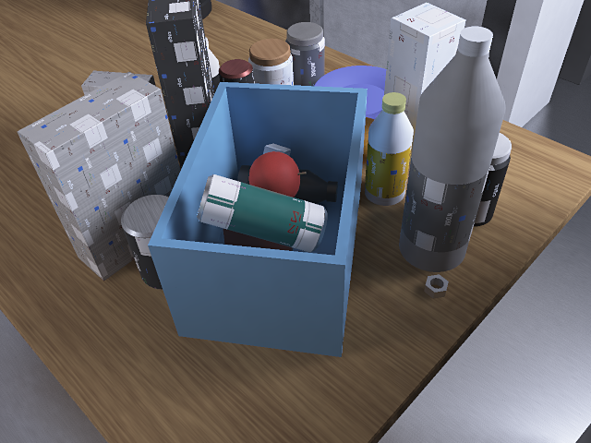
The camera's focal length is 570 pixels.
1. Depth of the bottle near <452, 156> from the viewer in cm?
The depth of the bottle near <452, 156> is 60.7 centimetres.
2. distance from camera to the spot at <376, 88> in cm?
In camera coordinates, the spot at <376, 88> has a depth of 103.7 centimetres.
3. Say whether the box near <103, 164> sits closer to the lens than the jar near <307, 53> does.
Yes.
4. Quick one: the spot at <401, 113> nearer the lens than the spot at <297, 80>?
Yes.
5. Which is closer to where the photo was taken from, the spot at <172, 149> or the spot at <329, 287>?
Of the spot at <172, 149> and the spot at <329, 287>, nearest the camera position is the spot at <329, 287>.
